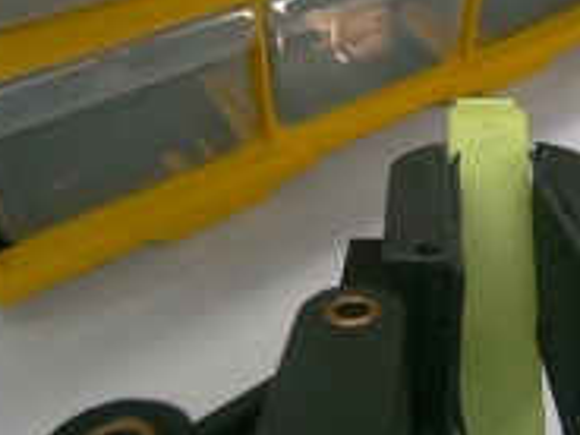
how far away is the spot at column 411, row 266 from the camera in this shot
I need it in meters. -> 0.075 meters
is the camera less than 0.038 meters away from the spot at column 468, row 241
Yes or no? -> no
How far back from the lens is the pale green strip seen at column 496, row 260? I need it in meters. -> 0.090 meters
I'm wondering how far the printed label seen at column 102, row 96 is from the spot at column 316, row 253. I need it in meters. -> not in frame
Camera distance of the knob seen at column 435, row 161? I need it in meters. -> no knob in view
